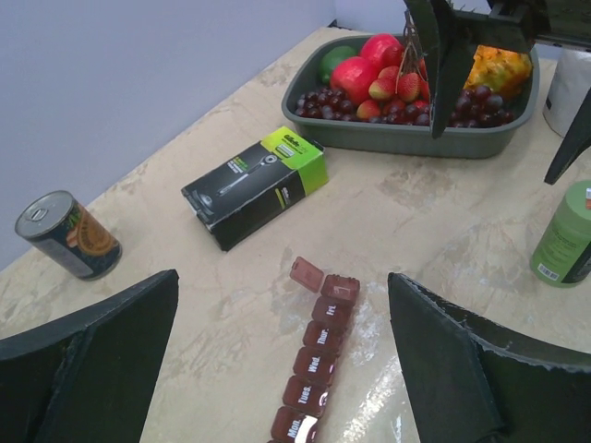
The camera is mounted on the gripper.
Input: Where would you grab the round green lid, its left or right side, to pull it out toward the nearest side edge of the image?
[1] right
[2] left
Output: 1
Input: In the camera image, is it false that the maroon pill strip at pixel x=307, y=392 isn't on the round green lid's left?
[1] no
[2] yes
Output: 2
Input: Seen from the wrist camera, should the robot steer its gripper left or right to approach the green pill bottle at pixel x=560, y=258?
[1] right
[2] left
Output: 1
Input: Is the pixel column number of the green pill bottle at pixel x=560, y=258 lower than that of the image's centre column?
[1] yes
[2] no
Output: 2
